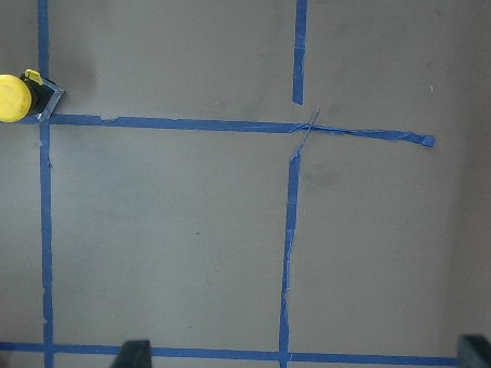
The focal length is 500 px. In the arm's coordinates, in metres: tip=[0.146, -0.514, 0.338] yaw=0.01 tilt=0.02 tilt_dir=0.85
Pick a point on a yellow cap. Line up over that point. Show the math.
Yellow cap: pixel (5, 93)
Going straight down, the gripper lands at: (274, 197)
Error right in the image ≈ -0.215 m
Error up in the image ≈ 0.101 m
Image right, in the arm's axes = (cos(yaw), sin(yaw)) = (cos(0.01), sin(0.01)) = (1.000, 0.010)
Image up, in the arm's axes = (-sin(yaw), cos(yaw)) = (-0.010, 1.000)
Move = error right × image right + error up × image up = -0.215 × (1.000, 0.010) + 0.101 × (-0.010, 1.000) = (-0.216, 0.099) m
Target = tip + move = (0.146, -0.514) + (-0.216, 0.099) = (-0.070, -0.415) m
Distance to move = √((-0.216)² + 0.099²) = 0.238 m
Lined up before moving (within 0.02 m)? 0.238 ≥ 0.02, so no
